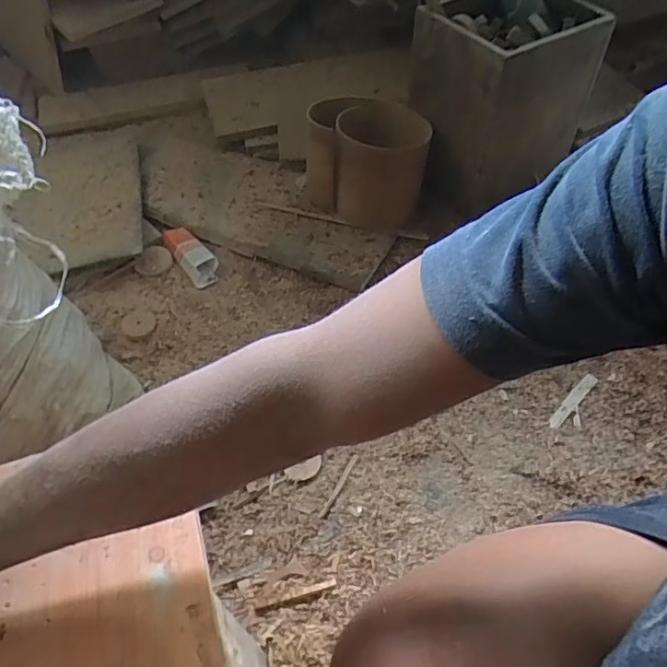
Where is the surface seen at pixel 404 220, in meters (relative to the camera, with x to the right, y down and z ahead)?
(0.124, -0.197, 0.956)

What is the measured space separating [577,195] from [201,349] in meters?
0.685

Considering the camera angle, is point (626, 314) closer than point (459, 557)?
Yes

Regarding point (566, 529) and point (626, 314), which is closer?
point (626, 314)

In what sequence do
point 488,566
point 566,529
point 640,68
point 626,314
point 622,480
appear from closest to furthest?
point 626,314
point 488,566
point 566,529
point 622,480
point 640,68

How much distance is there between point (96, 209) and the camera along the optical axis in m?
0.984

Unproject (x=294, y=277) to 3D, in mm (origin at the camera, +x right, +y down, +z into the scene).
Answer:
(-66, -93, 919)

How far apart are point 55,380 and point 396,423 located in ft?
1.866

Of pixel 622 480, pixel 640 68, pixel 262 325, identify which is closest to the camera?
pixel 622 480

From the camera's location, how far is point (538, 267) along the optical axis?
0.238 m

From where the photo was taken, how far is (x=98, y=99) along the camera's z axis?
1.235 metres

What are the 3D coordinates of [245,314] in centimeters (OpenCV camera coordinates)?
(-14.1, -3.0, 88.0)

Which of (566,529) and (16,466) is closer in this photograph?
(566,529)

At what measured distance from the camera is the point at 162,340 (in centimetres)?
84.2

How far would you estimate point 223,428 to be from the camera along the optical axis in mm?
284

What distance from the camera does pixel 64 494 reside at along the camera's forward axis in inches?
11.84

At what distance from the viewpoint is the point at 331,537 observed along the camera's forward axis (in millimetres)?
680

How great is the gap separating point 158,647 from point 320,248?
0.673 meters

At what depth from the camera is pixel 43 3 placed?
3.705 ft

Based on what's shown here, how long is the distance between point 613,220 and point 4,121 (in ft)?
1.004

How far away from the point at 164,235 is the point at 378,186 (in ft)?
1.250

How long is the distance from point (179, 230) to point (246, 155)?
0.782 feet

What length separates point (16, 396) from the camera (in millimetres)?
656
